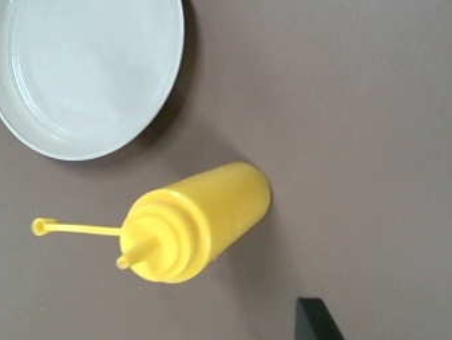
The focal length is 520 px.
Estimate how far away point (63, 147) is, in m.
0.429
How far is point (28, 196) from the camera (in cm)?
47.0
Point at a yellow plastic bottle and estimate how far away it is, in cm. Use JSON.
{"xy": [177, 228], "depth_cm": 24.8}
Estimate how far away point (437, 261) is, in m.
0.330
